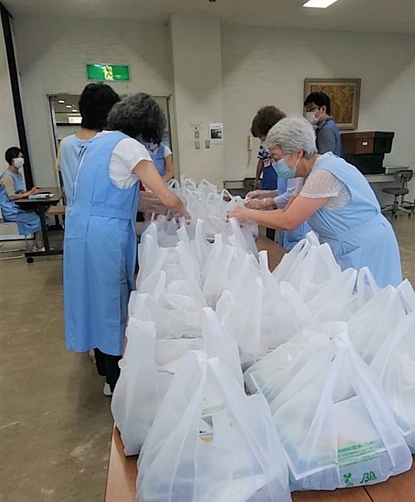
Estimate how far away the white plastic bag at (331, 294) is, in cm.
98.7
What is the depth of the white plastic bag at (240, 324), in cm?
91.7
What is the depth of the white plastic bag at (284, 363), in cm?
79.5
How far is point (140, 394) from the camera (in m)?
0.732
